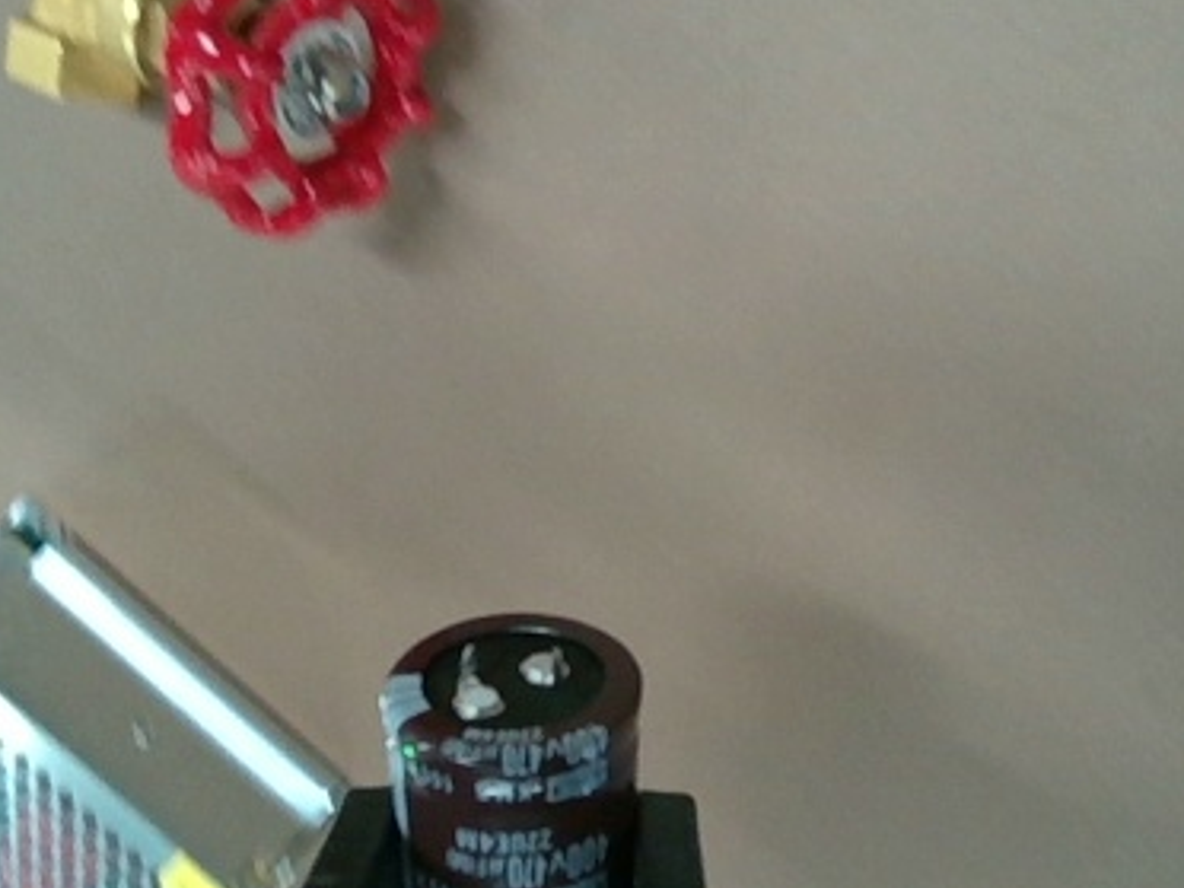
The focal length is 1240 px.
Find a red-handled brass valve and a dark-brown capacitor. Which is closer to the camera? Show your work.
Red-handled brass valve: pixel (249, 39), depth ≈ 17.8 cm
Dark-brown capacitor: pixel (517, 832), depth ≈ 13.9 cm
Compare the depths: 13.9 < 17.8
Answer: dark-brown capacitor
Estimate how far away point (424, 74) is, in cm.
21.2
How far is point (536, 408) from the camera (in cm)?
22.7
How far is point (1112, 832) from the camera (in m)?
0.222
